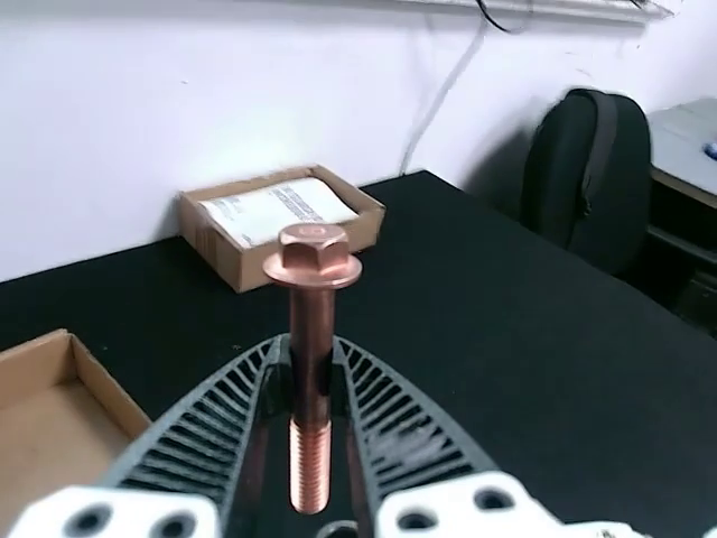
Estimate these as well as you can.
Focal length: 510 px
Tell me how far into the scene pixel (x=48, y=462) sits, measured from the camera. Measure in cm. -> roughly 30.4 centimetres
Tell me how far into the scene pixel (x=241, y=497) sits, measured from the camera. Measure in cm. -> roughly 8.3 centimetres
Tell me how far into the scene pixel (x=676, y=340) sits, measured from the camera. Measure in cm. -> roughly 58.2 centimetres
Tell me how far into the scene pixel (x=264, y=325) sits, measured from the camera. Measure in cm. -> roughly 44.8 centimetres
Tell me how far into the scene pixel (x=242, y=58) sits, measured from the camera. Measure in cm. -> roughly 46.3 centimetres
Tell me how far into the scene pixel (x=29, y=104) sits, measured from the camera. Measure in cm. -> roughly 37.2 centimetres
